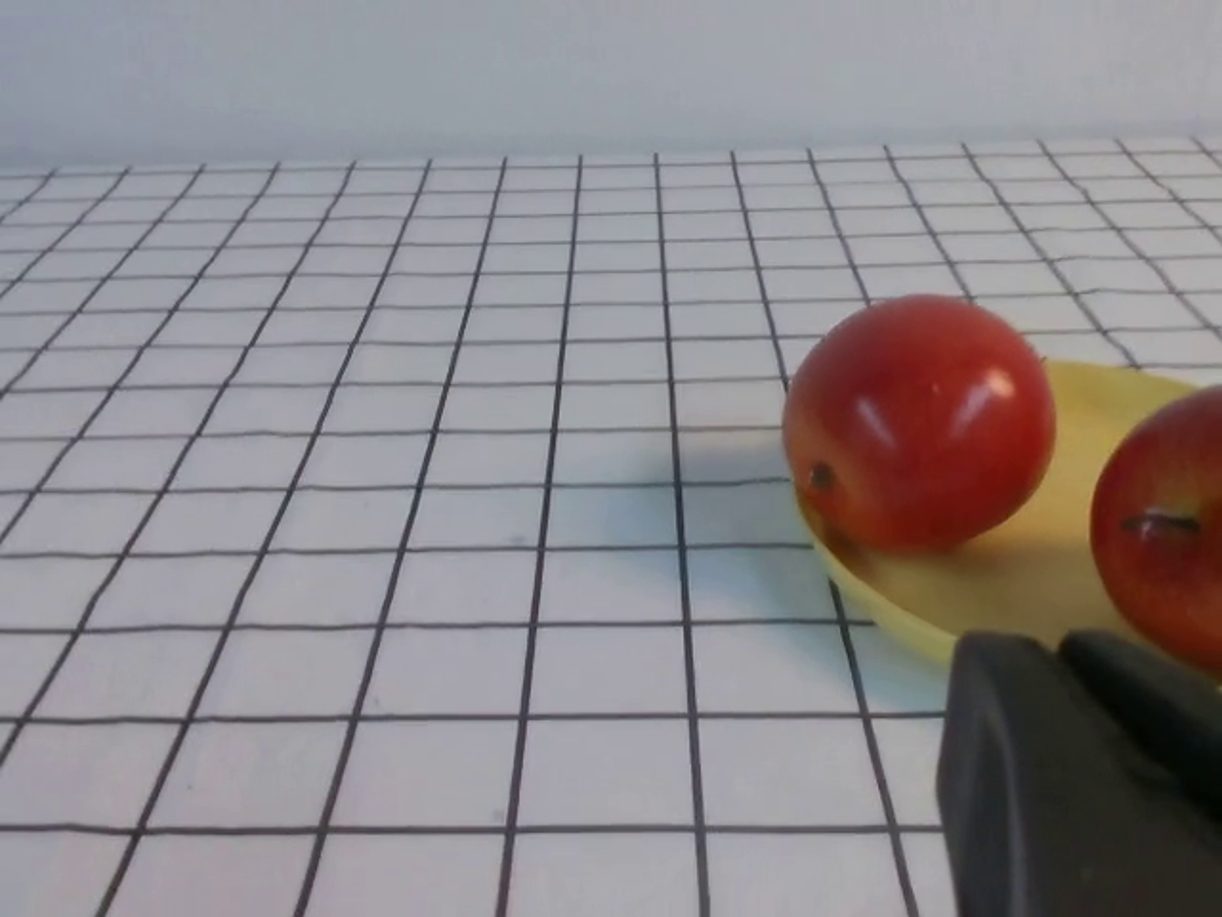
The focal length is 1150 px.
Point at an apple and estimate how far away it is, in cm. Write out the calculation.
Location: (1156, 505)
Opposite edges: (1156, 411), (1156, 642)
Size in the image = 642 - 411 = 231 px
True size ≈ 6.3 cm
Depth = focal length * true size / size in the image = 1150 * 6.3 / 231 = 31.4 cm
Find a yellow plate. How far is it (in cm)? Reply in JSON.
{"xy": [1024, 577], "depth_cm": 36.6}
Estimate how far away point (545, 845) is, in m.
0.29
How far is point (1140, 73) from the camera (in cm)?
70.8
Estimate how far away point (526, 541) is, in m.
0.40
